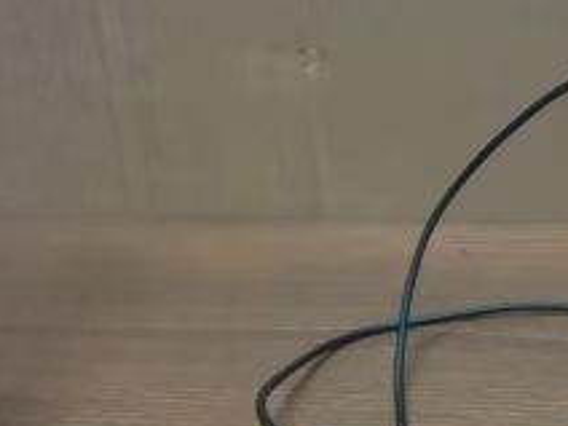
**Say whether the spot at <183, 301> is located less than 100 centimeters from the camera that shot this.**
yes

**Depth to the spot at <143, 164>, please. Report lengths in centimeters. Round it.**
Roughly 69 centimeters from the viewpoint.

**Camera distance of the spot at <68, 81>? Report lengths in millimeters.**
That's 678 millimeters.

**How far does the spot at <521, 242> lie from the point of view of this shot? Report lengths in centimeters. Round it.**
I'd say 58 centimeters.

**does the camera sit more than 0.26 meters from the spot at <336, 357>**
yes

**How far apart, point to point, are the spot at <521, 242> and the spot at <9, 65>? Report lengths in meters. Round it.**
Best guess: 0.39 meters.

